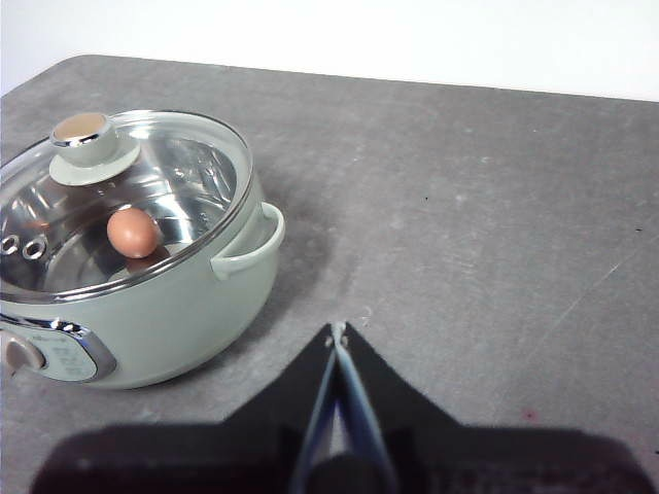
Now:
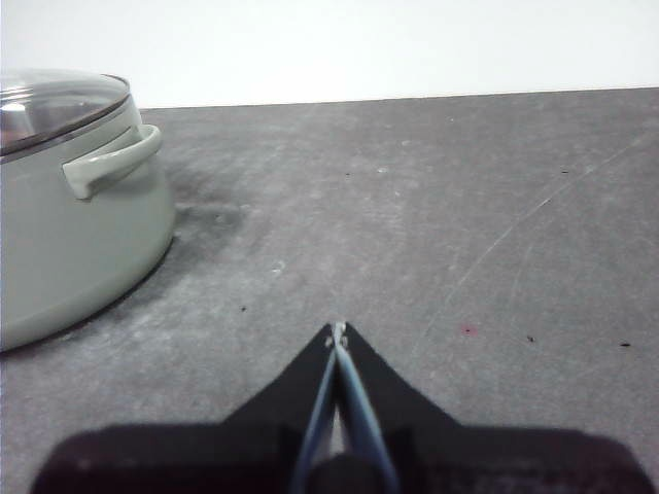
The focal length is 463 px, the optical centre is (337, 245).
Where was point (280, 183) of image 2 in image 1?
[363, 202]
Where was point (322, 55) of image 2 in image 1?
[407, 34]
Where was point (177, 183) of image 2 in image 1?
[267, 188]
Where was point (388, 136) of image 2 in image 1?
[468, 147]
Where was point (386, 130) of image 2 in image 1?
[466, 137]
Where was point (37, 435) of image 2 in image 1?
hidden
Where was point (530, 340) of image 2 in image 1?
hidden
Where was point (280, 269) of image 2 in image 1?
[368, 316]
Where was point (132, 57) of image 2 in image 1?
[211, 14]
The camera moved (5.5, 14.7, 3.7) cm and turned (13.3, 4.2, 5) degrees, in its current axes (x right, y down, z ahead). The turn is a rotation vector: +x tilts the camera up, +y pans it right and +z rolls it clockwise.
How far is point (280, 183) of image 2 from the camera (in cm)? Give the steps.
Same point in image 1: (363, 202)
Lens distortion: small
Without the rotation = (363, 202) rotated by (-13.3, -4.2, -5) degrees = (330, 309)
Parallax in y = 309 - 183 = 126 px
Pixels from centre = 309 - 245 = 64 px
Depth = (focal length * move down - pixels from centre * move ahead) / parallax = (463 * 14.7 - 64 * 3.7) / 126 = (6806.1 - 236.8) / 126 = 6569.3 / 126 = 52.1 cm
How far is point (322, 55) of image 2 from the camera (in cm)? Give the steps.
Same point in image 1: (407, 34)
Lens distortion: small
Without the rotation = (407, 34) rotated by (-13.3, -4.2, -5) degrees = (356, 151)
Parallax in y = 151 - 55 = 96 px
Pixels from centre = 151 - 245 = -94 px
Depth = (focal length * move down - pixels from centre * move ahead) / parallax = (463 * 14.7 - (-94) * 3.7) / 96 = (6806.1 - (-347.8)) / 96 = 7153.9 / 96 = 74.5 cm
